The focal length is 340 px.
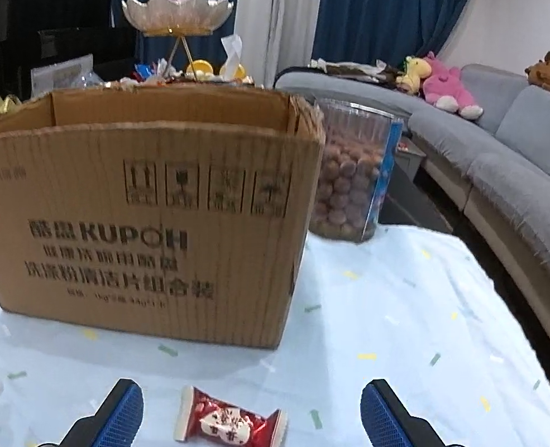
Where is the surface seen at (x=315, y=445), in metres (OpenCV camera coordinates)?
(0.026, 0.127, 0.169)

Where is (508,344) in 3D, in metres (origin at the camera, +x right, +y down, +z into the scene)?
(0.228, 0.103, 0.260)

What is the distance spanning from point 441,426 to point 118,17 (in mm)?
3004

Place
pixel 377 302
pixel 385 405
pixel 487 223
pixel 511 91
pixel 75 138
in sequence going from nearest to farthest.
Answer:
pixel 385 405 → pixel 75 138 → pixel 377 302 → pixel 487 223 → pixel 511 91

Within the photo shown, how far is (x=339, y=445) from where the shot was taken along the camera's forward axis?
17.0 centimetres

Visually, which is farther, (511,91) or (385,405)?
(511,91)

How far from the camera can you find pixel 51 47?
49.75 inches

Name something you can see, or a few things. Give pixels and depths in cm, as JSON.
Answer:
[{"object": "tiered snack dish", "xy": [178, 15], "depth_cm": 46.9}, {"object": "open cardboard box", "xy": [147, 215], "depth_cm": 17.1}, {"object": "red wrapped candy", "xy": [228, 424], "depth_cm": 15.9}]

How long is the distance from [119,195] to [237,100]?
15.3 cm

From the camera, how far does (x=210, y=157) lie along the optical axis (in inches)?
6.14

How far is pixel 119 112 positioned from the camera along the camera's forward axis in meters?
0.278

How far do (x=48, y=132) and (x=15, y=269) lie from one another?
11.1cm

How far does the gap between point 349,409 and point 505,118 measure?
84.47 inches

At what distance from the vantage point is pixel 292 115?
10.72 inches

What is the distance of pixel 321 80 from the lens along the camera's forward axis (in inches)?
71.60

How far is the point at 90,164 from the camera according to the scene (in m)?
0.155

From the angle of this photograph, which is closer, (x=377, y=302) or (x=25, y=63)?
(x=377, y=302)

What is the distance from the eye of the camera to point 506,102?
171.2 cm
